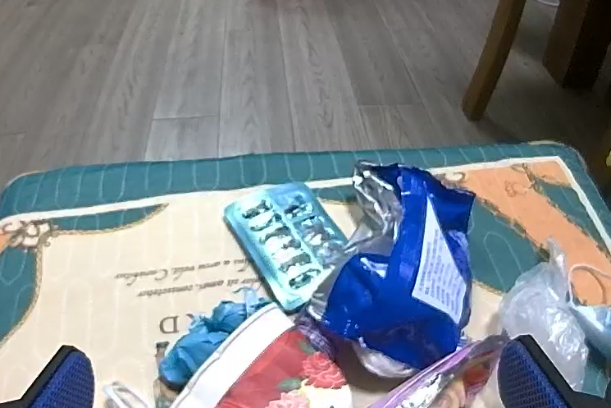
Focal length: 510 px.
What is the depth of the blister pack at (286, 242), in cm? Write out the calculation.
Physical size ≈ 6.6 cm
Edges: (253, 264), (329, 215)
Size in pixels = √((329 − 253)² + (264 − 215)²) = 90 px
Distance = focal length × physical size / size in pixels = 510 × 6.6 / 90 = 37.4 cm
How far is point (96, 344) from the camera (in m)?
0.30
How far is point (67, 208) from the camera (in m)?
0.37
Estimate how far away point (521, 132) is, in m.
0.83
